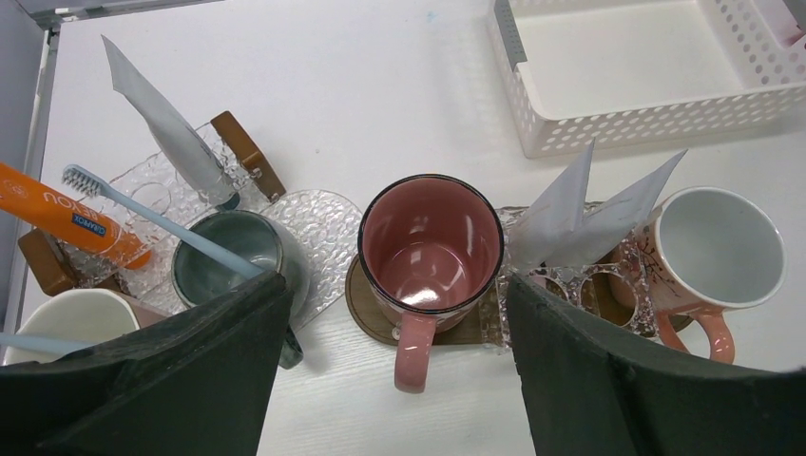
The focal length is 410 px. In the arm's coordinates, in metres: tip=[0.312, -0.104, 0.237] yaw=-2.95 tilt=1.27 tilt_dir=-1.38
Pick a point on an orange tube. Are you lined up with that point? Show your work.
Orange tube: pixel (31, 201)
Spot straight below the gripper: (402, 322)
Gap right in the image ≈ -0.242 m
Gap up in the image ≈ 0.075 m
Image right, in the arm's axes = (cos(yaw), sin(yaw)) = (cos(-2.95), sin(-2.95)) = (-0.982, -0.190)
Image up, in the arm's axes = (-sin(yaw), cos(yaw)) = (0.190, -0.982)
Move = gap right × image right + gap up × image up = -0.242 × (-0.982, -0.190) + 0.075 × (0.190, -0.982) = (0.252, -0.028) m
Target = tip + move = (0.312, -0.104) + (0.252, -0.028) = (0.564, -0.132) m
Distance to move = √(0.252² + (-0.028)²) = 0.254 m
Lined up (within 0.02 m)? 0.254 ≥ 0.02, so no
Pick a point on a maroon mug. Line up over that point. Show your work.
Maroon mug: pixel (429, 233)
Spot straight below the gripper: (402, 322)
Gap right in the image ≈ 0.019 m
Gap up in the image ≈ 0.085 m
Image right, in the arm's axes = (cos(yaw), sin(yaw)) = (cos(-2.95), sin(-2.95)) = (-0.982, -0.190)
Image up, in the arm's axes = (-sin(yaw), cos(yaw)) = (0.190, -0.982)
Move = gap right × image right + gap up × image up = 0.019 × (-0.982, -0.190) + 0.085 × (0.190, -0.982) = (-0.003, -0.087) m
Target = tip + move = (0.312, -0.104) + (-0.003, -0.087) = (0.309, -0.191) m
Distance to move = √((-0.003)² + (-0.087)²) = 0.087 m
Already lined up (within 0.02 m)? 0.087 ≥ 0.02, so no
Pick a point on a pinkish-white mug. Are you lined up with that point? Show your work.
Pinkish-white mug: pixel (709, 237)
Spot straight below the gripper: (402, 322)
Gap right in the image ≈ 0.223 m
Gap up in the image ≈ 0.070 m
Image right, in the arm's axes = (cos(yaw), sin(yaw)) = (cos(-2.95), sin(-2.95)) = (-0.982, -0.190)
Image up, in the arm's axes = (-sin(yaw), cos(yaw)) = (0.190, -0.982)
Move = gap right × image right + gap up × image up = 0.223 × (-0.982, -0.190) + 0.070 × (0.190, -0.982) = (-0.206, -0.111) m
Target = tip + move = (0.312, -0.104) + (-0.206, -0.111) = (0.106, -0.215) m
Distance to move = √((-0.206)² + (-0.111)²) = 0.234 m
Lined up (within 0.02 m)? 0.234 ≥ 0.02, so no
